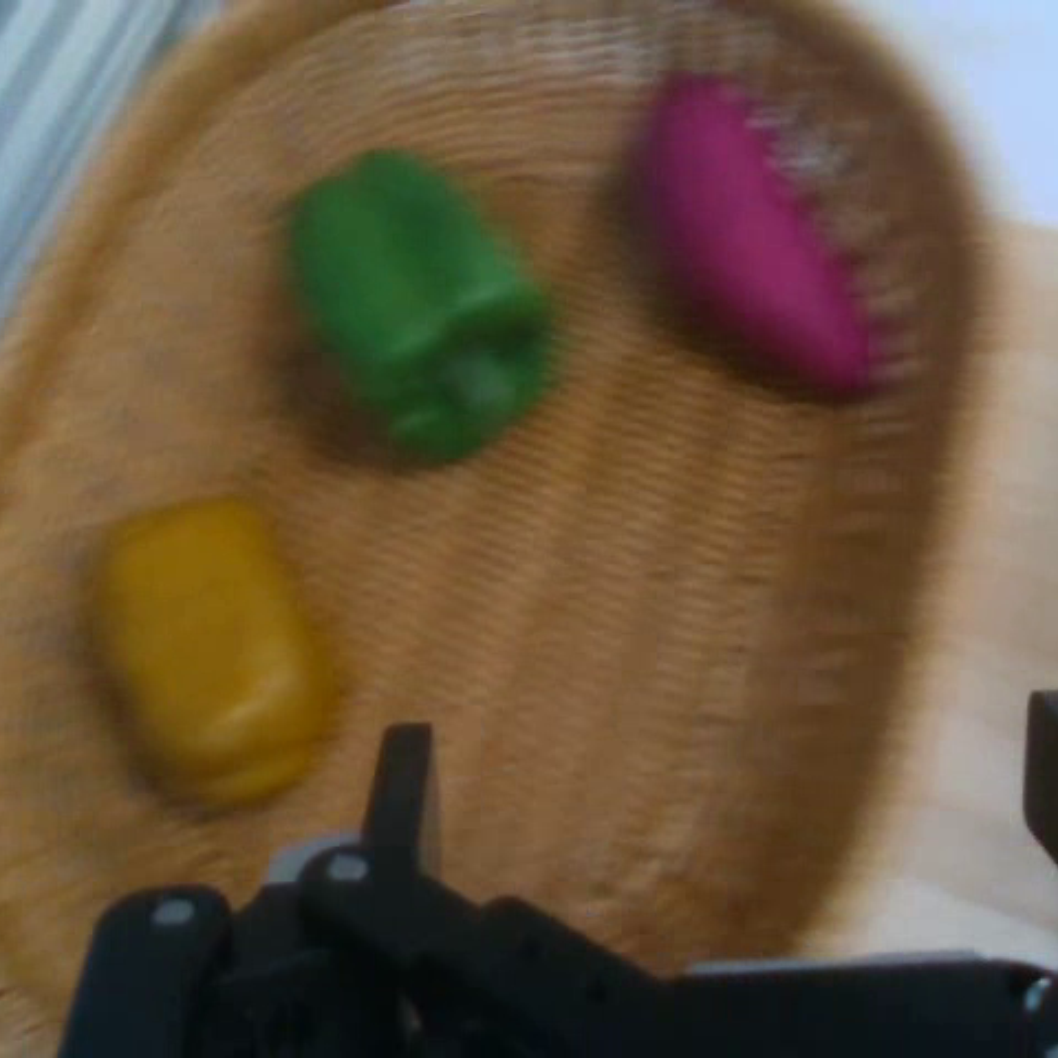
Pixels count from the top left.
Query: What does the green pepper at pixel 417,298 measure across? No need to be exact.
Result: I'd say 2in.
Query: What does the yellow pepper at pixel 210,646 measure across? No need to be exact.
Result: I'd say 2in.
Query: How big is the green pepper at pixel 417,298 along its longest side? No need to be exact.
Result: Maybe 3in.
Query: Can u tell how long the yellow pepper at pixel 210,646 is
No need to be exact.
Result: Best guess, 3in.
Query: Distance of the green pepper at pixel 417,298 relative to the magenta vegetable at pixel 754,230? No need to be exact.
Result: Approximately 4in.
